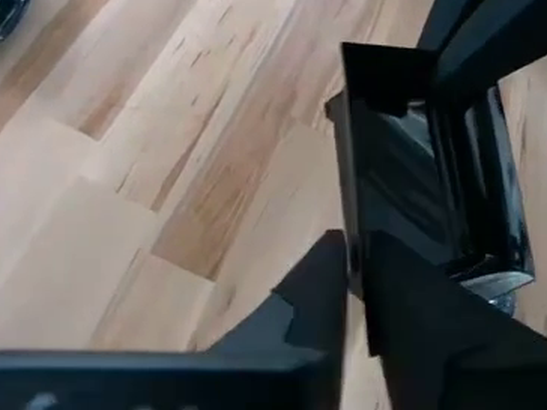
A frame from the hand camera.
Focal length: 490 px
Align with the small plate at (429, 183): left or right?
right

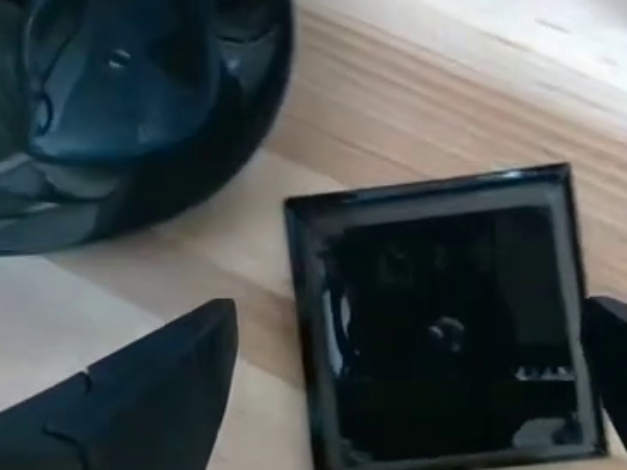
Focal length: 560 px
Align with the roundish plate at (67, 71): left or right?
left

